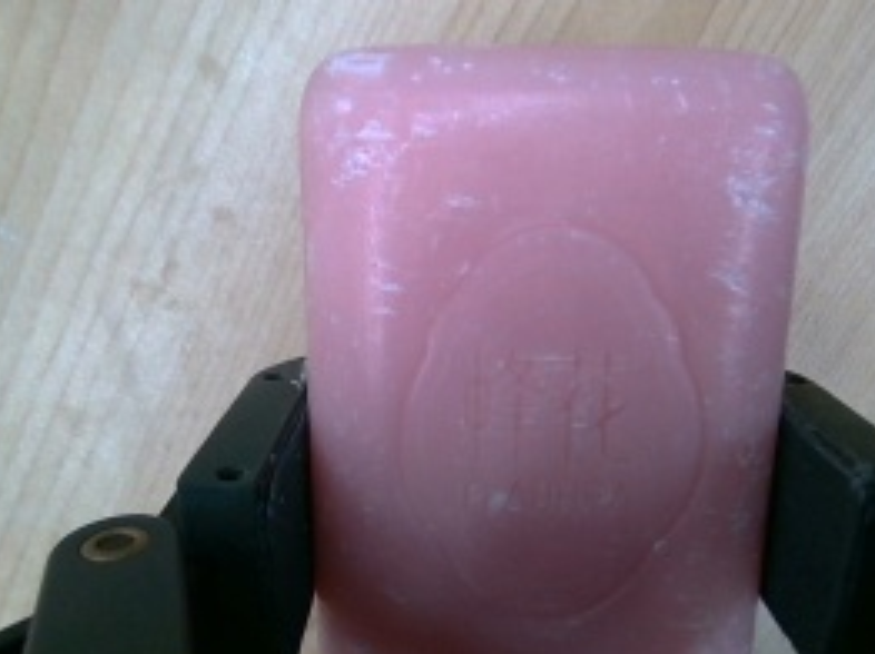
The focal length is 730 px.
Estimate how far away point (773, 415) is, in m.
0.07
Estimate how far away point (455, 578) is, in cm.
7.7
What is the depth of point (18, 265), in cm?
12.7
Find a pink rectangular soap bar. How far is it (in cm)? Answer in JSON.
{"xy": [552, 191], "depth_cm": 6.7}
